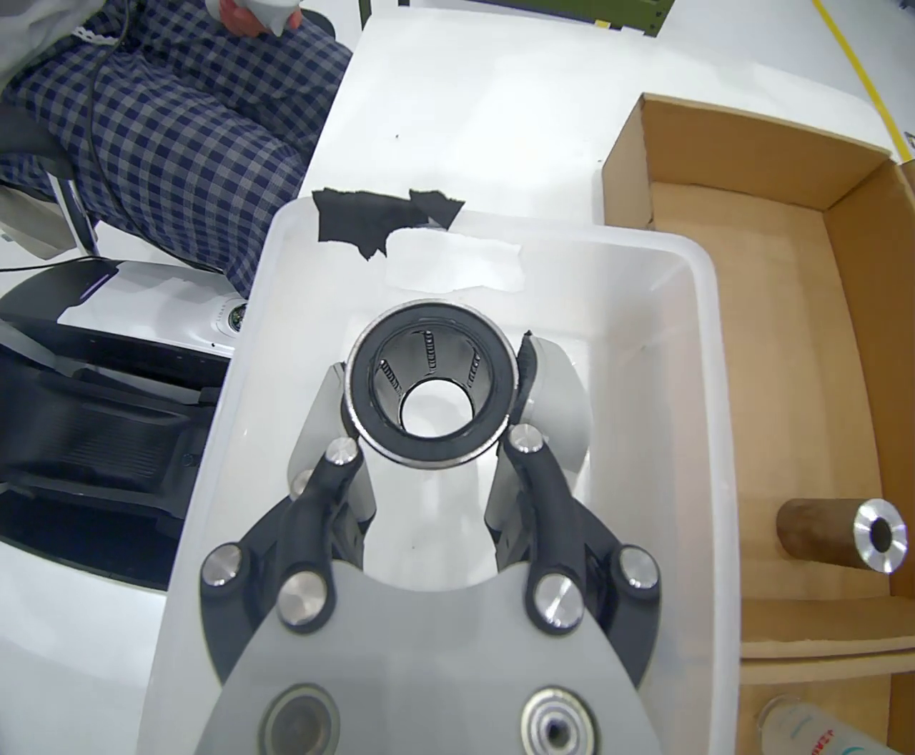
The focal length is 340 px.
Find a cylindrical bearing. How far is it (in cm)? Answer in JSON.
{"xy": [386, 349], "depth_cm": 11.1}
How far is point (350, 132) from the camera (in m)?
0.294
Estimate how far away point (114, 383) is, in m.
0.558
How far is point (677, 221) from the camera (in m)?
0.260
